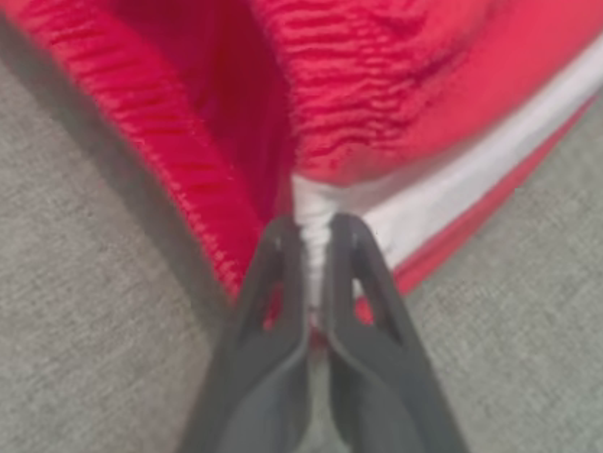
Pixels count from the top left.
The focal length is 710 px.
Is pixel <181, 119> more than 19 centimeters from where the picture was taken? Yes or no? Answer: No.
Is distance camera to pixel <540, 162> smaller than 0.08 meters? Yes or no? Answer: No.
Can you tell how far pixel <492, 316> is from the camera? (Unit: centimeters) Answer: It's about 13.9 centimeters away.
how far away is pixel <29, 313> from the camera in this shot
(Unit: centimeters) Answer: Somewhere near 11.7 centimeters.
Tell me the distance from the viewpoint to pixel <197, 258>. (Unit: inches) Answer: Roughly 5.1 inches from the viewpoint.
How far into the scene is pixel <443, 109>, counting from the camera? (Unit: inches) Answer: Pixel <443, 109> sits about 5.2 inches away.
